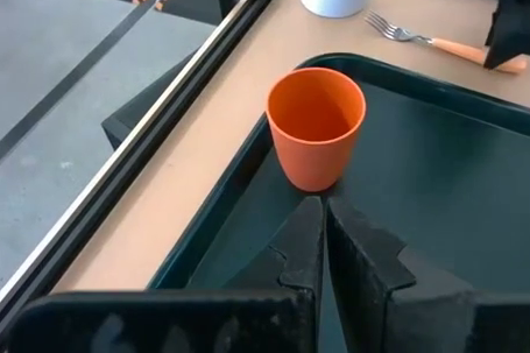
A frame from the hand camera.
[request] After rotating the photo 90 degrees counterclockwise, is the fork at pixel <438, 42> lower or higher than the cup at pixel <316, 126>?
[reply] Higher
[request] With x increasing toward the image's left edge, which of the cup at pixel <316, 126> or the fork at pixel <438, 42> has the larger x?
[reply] The cup
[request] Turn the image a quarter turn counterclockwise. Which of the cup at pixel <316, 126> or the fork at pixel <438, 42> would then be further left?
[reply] The fork
